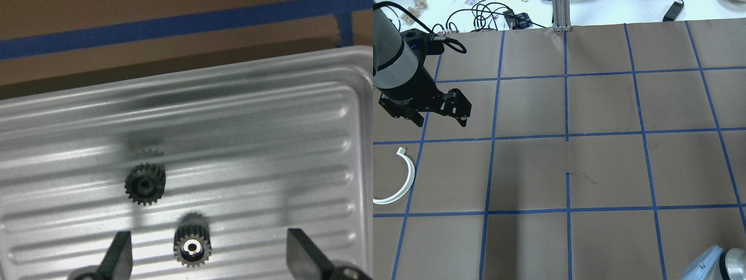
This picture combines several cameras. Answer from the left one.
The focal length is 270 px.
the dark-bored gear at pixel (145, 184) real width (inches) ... 0.8
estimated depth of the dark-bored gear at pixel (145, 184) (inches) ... 5.7
